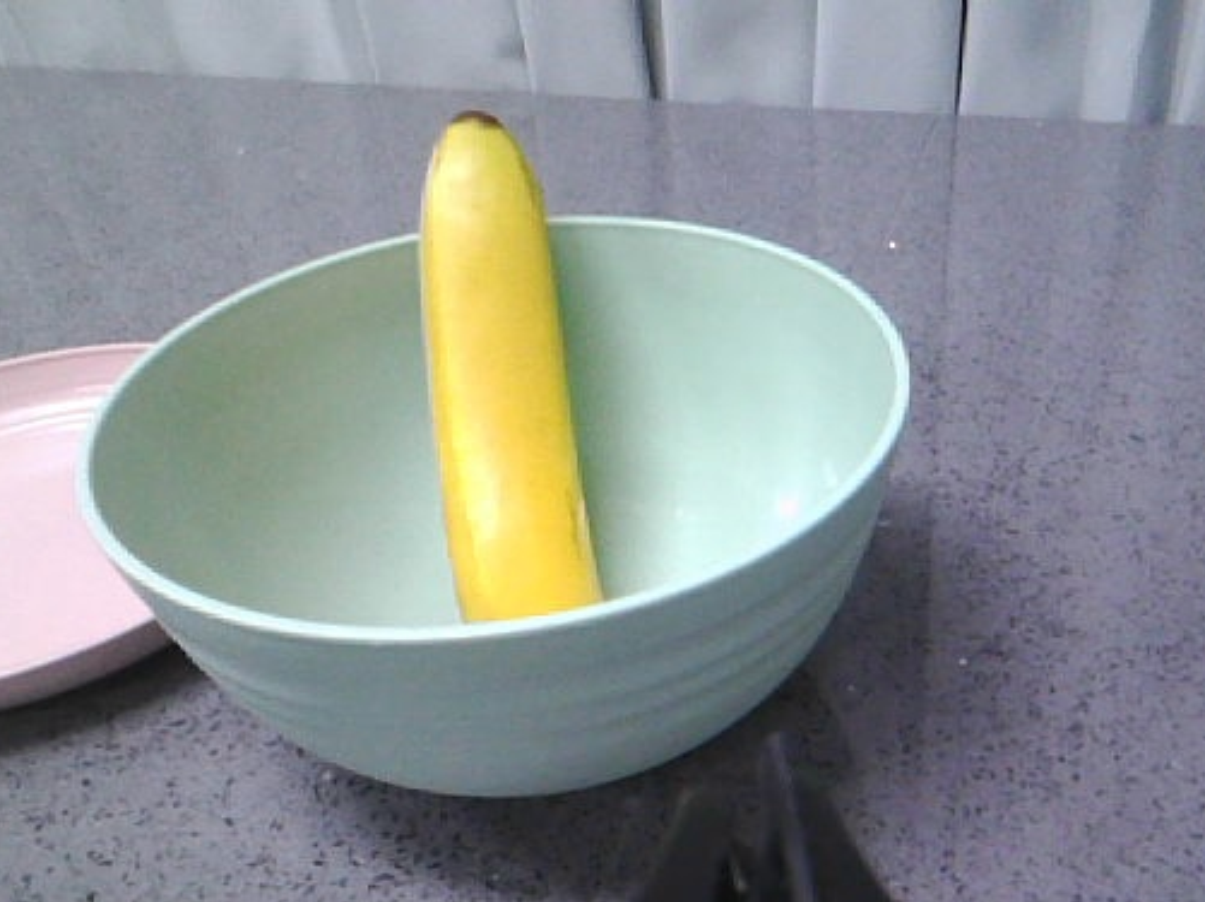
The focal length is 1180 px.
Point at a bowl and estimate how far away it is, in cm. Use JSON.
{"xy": [256, 475], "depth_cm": 33.9}
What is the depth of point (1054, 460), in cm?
43.3
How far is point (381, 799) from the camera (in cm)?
31.6
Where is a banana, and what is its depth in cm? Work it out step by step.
Pixel: (518, 530)
Endpoints: (430, 374), (563, 354)
Span in the image = sqrt((563 - 430)^2 + (374 - 354)^2) = 134 px
True span ≈ 3.8 cm
Depth = focal length * true span / span in the image = 1180 * 3.8 / 134 = 33.5 cm
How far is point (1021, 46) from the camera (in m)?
0.709
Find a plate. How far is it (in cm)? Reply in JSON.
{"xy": [58, 619], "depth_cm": 37.5}
